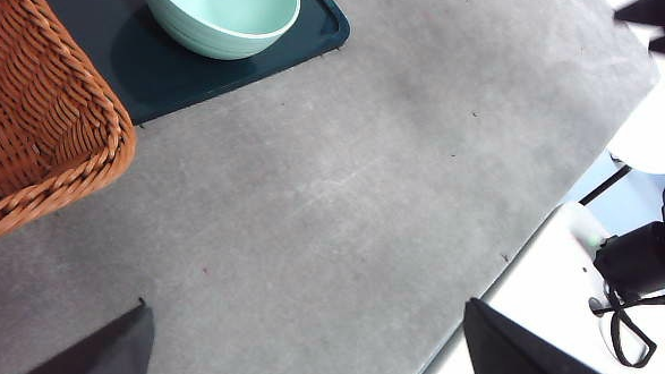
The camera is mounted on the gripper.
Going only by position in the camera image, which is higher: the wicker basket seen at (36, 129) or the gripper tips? the wicker basket seen at (36, 129)
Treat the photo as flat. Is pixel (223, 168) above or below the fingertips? above
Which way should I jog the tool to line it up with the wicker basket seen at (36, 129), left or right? left
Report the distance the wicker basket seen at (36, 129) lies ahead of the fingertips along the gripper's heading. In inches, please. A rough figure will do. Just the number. 8
